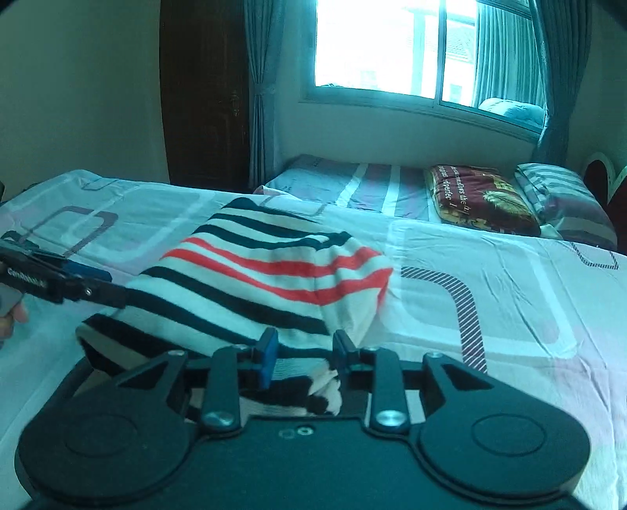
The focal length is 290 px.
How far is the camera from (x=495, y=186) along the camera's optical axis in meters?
1.154

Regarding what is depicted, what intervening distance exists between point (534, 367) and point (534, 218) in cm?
111.1

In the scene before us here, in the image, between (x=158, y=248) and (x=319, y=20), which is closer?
(x=158, y=248)

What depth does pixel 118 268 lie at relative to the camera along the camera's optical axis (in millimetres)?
335

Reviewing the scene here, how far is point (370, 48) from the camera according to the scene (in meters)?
1.437

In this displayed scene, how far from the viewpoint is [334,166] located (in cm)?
164.6

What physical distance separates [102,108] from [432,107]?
2164 mm

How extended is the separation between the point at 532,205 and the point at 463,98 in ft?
5.604

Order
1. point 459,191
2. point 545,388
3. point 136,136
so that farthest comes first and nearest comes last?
point 136,136, point 459,191, point 545,388

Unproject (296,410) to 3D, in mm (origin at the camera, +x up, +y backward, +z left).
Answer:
(-77, -145, 8)

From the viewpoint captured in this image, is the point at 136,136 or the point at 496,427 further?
the point at 136,136

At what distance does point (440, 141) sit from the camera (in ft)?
5.108

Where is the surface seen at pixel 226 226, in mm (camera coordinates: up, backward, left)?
(51, -335, 100)

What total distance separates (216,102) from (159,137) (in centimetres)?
62.8

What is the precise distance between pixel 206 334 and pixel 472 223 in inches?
45.76

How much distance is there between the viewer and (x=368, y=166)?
169.9 centimetres

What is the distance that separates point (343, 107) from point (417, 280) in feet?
5.343

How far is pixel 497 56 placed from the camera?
5.974 feet

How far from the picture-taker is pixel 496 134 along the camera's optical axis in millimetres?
1413

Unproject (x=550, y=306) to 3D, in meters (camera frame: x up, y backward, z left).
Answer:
(-0.047, -0.279, -0.306)

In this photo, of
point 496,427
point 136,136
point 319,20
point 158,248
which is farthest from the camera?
point 136,136

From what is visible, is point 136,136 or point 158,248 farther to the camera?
point 136,136

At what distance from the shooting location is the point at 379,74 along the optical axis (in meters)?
1.533
